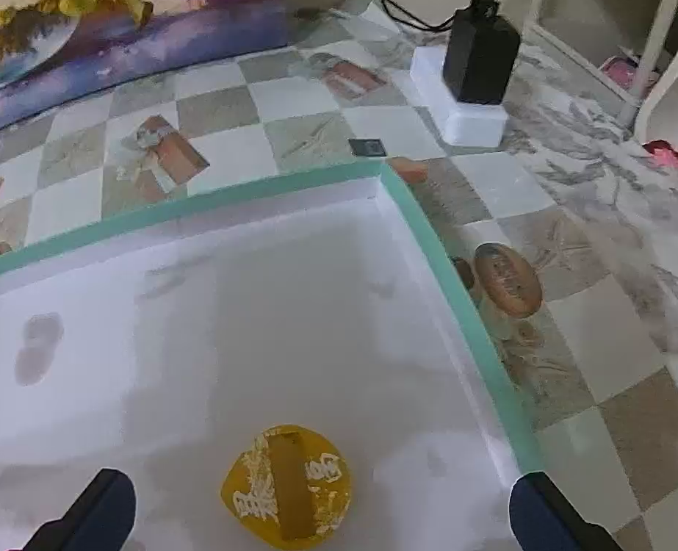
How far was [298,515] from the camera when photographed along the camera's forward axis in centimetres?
15.9

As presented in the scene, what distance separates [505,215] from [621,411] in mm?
147

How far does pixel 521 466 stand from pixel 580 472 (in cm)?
4.9

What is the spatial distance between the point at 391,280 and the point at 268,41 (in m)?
0.316

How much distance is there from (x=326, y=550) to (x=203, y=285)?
152mm

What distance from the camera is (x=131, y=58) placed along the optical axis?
1.252 feet

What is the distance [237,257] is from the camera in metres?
0.254

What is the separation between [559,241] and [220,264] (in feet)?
0.717

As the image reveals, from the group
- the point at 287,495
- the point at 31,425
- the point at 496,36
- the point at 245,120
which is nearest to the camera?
the point at 287,495

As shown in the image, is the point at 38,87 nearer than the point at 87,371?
No

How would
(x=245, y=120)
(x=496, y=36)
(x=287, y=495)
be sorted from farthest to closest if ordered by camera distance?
(x=245, y=120)
(x=496, y=36)
(x=287, y=495)

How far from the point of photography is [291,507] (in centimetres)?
16.1

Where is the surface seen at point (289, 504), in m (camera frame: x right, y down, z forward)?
(-0.019, 0.090, 0.161)

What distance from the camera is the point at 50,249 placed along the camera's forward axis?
0.231 m

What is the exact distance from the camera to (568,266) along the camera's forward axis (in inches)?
10.54

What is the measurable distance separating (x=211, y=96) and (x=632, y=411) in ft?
1.276

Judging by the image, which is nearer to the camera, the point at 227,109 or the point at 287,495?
the point at 287,495

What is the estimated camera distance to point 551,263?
0.880 feet

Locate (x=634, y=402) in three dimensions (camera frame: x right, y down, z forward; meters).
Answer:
(0.172, 0.066, 0.212)

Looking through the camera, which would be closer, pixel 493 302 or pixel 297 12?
pixel 493 302

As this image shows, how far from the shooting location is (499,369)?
0.191 metres

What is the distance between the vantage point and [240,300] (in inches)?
9.32

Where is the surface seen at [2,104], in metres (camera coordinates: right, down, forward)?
(-0.342, -0.195, 0.350)
